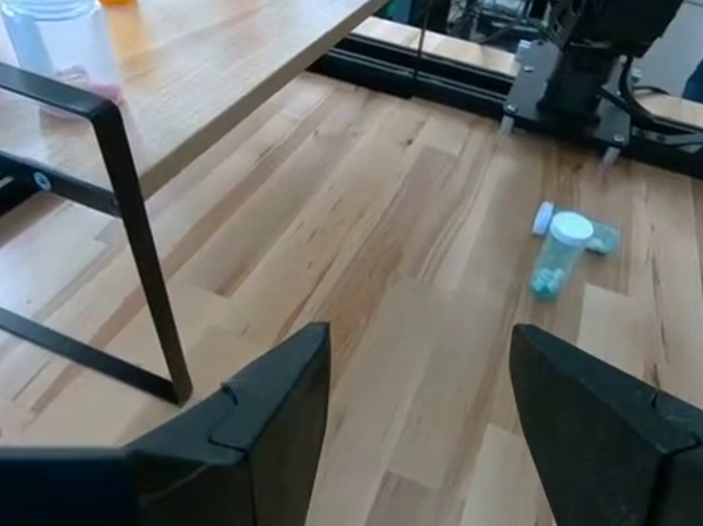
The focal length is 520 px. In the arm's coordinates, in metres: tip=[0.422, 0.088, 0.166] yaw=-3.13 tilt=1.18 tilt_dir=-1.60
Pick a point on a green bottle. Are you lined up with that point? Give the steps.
Green bottle: pixel (560, 255)
Going straight down, the gripper lands: below the image
Gap right in the image ≈ 0.122 m
Gap up in the image ≈ 0.189 m
Image right, in the arm's axes = (cos(yaw), sin(yaw)) = (cos(-3.13), sin(-3.13)) = (-1.000, -0.012)
Image up, in the arm's axes = (-sin(yaw), cos(yaw)) = (0.012, -1.000)
Move = gap right × image right + gap up × image up = 0.122 × (-1.000, -0.012) + 0.189 × (0.012, -1.000) = (-0.120, -0.190) m
New position = tip + move = (0.422, 0.088) + (-0.120, -0.190) = (0.302, -0.102) m
Length of the move = √((-0.120)² + (-0.190)²) = 0.225 m
Lined up (within 0.02 m)? 0.225 ≥ 0.02, so no
